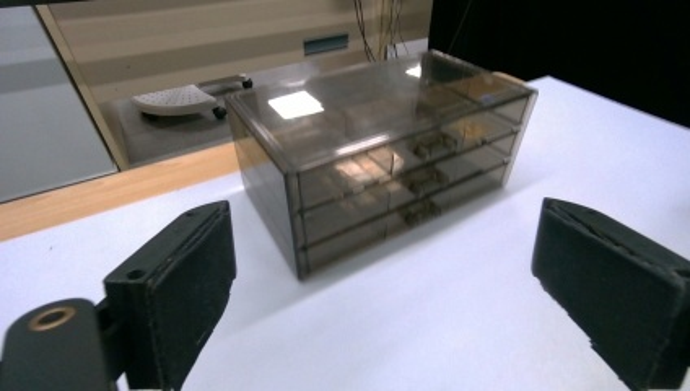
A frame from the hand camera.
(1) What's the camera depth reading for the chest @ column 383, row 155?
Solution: 24.6 cm.
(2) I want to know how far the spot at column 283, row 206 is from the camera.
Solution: 23.1 cm.
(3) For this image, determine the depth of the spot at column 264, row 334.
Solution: 24.1 cm.
